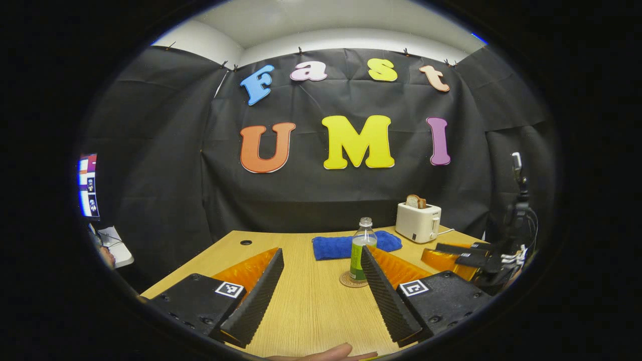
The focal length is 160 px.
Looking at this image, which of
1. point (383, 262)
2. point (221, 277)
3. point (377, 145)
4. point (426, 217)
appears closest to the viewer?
point (221, 277)

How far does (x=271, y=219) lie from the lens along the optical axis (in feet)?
2.31

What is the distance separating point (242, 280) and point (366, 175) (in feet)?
2.15

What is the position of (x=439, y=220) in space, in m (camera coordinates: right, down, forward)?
(0.453, 0.166, 0.470)

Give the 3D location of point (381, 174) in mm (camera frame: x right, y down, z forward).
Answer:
(272, -42, 671)

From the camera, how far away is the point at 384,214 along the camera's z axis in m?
0.69

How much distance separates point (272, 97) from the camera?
2.350 feet

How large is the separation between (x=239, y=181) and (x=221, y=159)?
17.0 cm

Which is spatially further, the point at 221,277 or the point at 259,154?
the point at 259,154

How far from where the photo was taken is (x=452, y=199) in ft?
1.97

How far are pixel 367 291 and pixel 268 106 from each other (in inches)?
37.25

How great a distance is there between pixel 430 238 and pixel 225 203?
3.116 ft

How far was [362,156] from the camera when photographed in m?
0.67

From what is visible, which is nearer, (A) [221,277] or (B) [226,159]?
(A) [221,277]

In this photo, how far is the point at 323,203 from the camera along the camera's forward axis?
673mm

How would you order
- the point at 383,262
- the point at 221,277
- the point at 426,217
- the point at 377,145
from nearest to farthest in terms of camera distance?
the point at 221,277
the point at 383,262
the point at 426,217
the point at 377,145

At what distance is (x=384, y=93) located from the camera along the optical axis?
2.137 feet

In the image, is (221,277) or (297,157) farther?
(297,157)

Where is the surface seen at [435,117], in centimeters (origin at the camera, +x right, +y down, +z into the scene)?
(60.1, -39.0, 60.6)

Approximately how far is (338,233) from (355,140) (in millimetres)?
476

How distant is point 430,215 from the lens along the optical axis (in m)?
0.47

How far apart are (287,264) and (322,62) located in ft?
3.70

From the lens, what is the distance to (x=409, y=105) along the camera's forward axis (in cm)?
63.6
